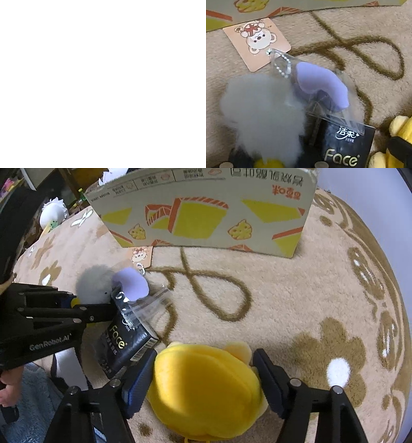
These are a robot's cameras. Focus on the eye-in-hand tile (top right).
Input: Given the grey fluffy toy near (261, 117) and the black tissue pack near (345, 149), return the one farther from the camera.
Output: Farther: the black tissue pack
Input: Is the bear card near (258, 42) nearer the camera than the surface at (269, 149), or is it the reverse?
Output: The nearer one is the surface at (269, 149).
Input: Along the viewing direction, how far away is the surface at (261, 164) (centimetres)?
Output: That's 8.2 centimeters.
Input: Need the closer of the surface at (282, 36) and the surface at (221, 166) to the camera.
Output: The closer one is the surface at (221, 166).
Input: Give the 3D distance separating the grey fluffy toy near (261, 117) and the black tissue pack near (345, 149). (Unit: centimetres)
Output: Around 6.6 centimeters, point to point.
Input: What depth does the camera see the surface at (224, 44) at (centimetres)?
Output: 13.1 centimeters from the camera.
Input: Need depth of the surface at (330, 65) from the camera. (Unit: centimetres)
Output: Roughly 15.3 centimeters from the viewpoint.
